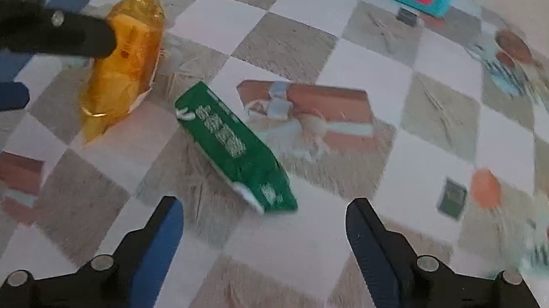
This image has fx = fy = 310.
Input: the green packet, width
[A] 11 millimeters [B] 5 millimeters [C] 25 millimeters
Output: [C]
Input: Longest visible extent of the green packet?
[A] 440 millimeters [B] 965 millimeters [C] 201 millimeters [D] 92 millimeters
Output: [D]
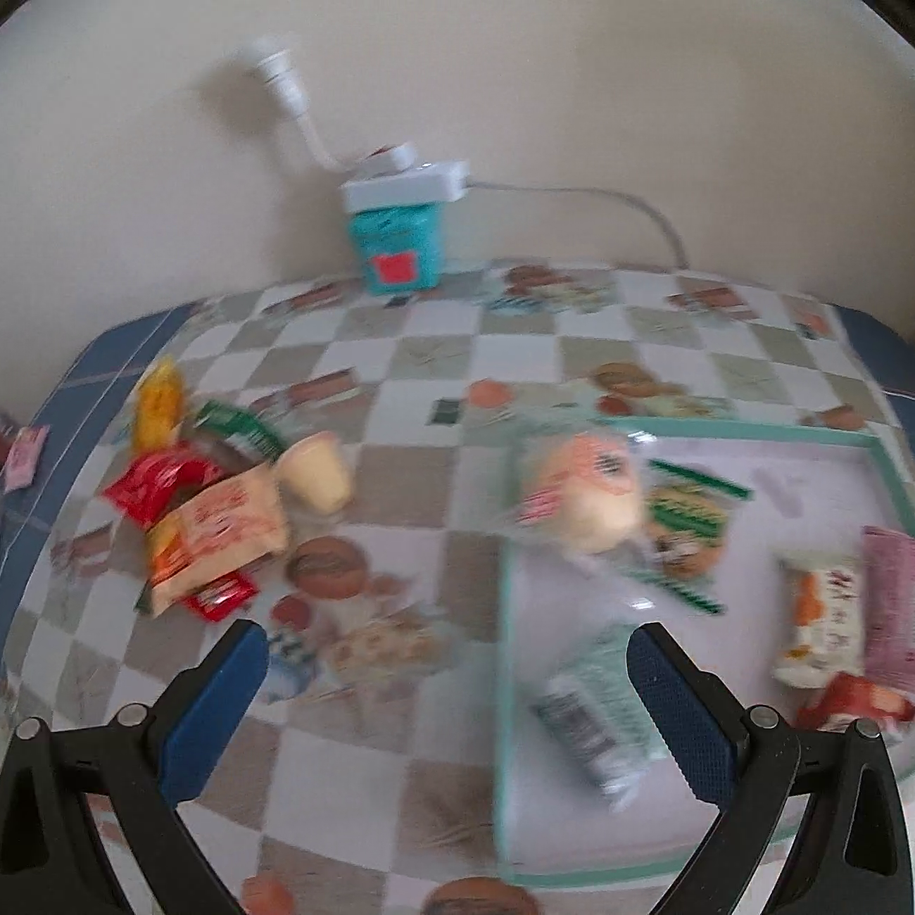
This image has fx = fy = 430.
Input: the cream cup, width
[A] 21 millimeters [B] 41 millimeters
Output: [B]
